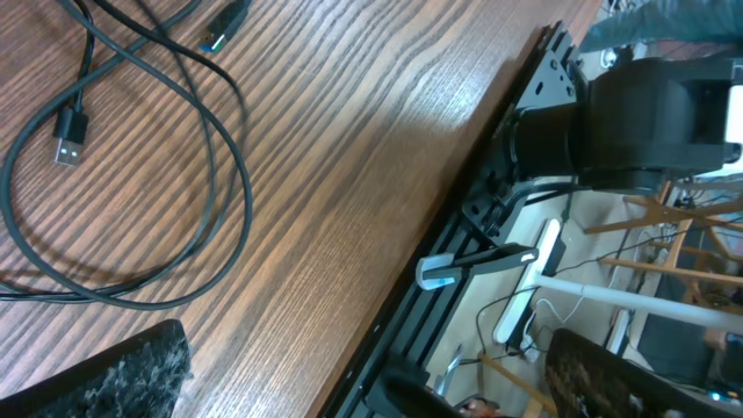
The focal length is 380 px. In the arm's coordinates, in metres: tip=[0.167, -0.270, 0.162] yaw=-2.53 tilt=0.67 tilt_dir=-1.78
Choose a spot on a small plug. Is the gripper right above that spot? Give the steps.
Small plug: at (71, 128)
Going straight down, the gripper lands at: (236, 254)
Error right in the image ≈ -0.085 m
Error up in the image ≈ 0.073 m
Image right, in the arm's axes = (cos(yaw), sin(yaw)) = (cos(-2.53), sin(-2.53)) = (-0.819, -0.574)
Image up, in the arm's axes = (-sin(yaw), cos(yaw)) = (0.574, -0.819)
Move = error right × image right + error up × image up = -0.085 × (-0.819, -0.574) + 0.073 × (0.574, -0.819) = (0.112, -0.011) m
New position = tip + move = (0.167, -0.270) + (0.112, -0.011) = (0.279, -0.281) m
Length of the move = √(0.112² + (-0.011)²) = 0.113 m
Lined up (within 0.02 m)? 0.113 ≥ 0.02, so no
